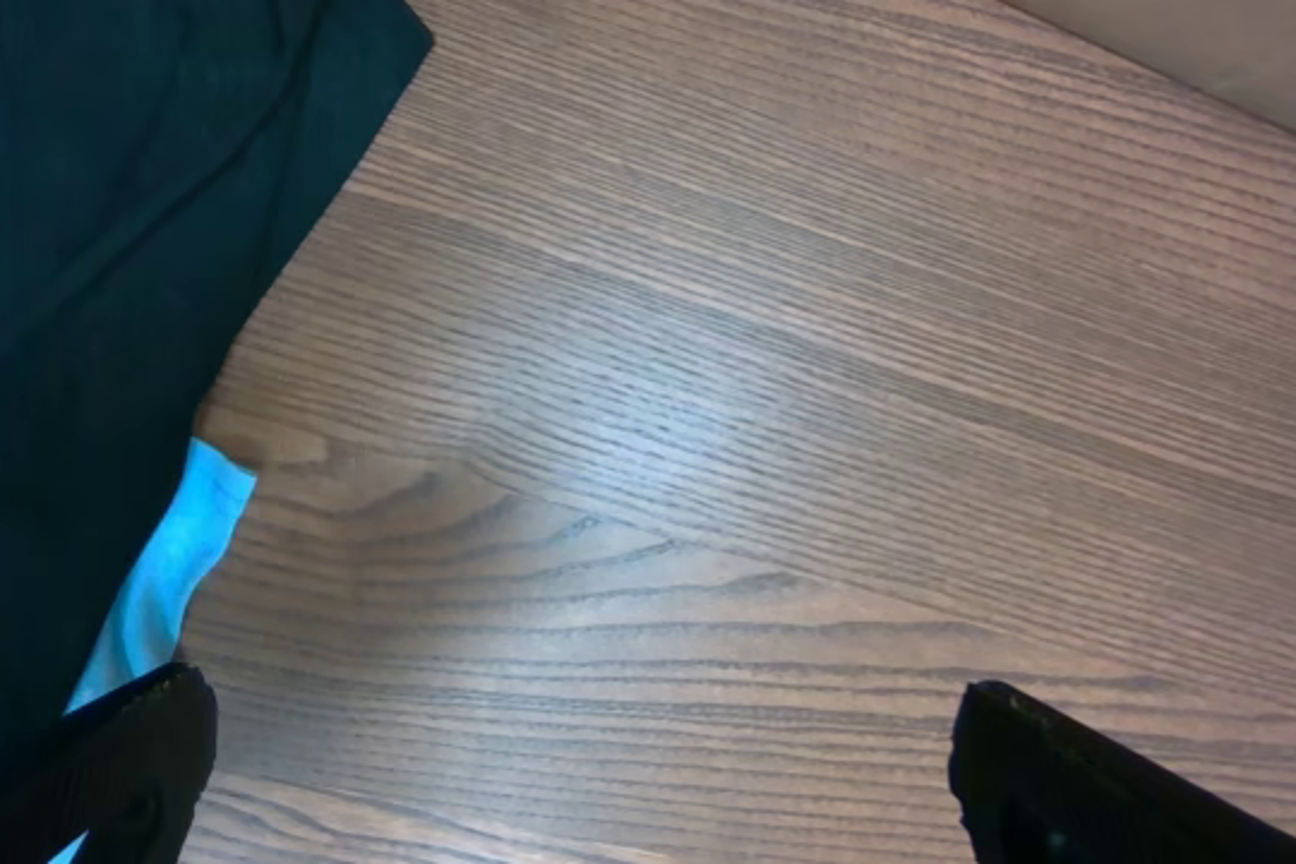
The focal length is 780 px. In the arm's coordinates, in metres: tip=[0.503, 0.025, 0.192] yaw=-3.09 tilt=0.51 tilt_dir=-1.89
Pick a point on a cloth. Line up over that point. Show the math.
Cloth: pixel (92, 152)
Where the gripper would land: (478, 531)
Gap right in the image ≈ -0.126 m
Gap up in the image ≈ 0.125 m
Image right, in the arm's axes = (cos(yaw), sin(yaw)) = (cos(-3.09), sin(-3.09)) = (-0.999, -0.052)
Image up, in the arm's axes = (-sin(yaw), cos(yaw)) = (0.052, -0.999)
Move = gap right × image right + gap up × image up = -0.126 × (-0.999, -0.052) + 0.125 × (0.052, -0.999) = (0.132, -0.118) m
Goal = tip + move = (0.503, 0.025) + (0.132, -0.118) = (0.635, -0.093) m
Distance to move = √(0.132² + (-0.118)²) = 0.177 m
Lined up before the move (within 0.02 m)? 0.177 ≥ 0.02, so no
